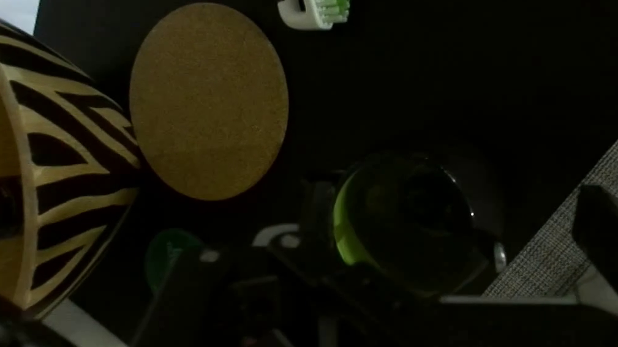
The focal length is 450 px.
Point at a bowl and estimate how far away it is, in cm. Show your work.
Pixel: (74, 155)
Edge pixels: (58, 55), (58, 304)
Apparent size = 304 − 55 = 249 px
Real size ≈ 20.3 cm
Distance = focal length × real size / apparent size = 450 × 20.3 / 249 = 36.7 cm
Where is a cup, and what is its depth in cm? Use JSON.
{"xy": [352, 228], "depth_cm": 28.6}
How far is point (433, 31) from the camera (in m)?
0.340
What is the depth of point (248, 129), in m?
0.412
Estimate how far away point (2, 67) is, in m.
0.297
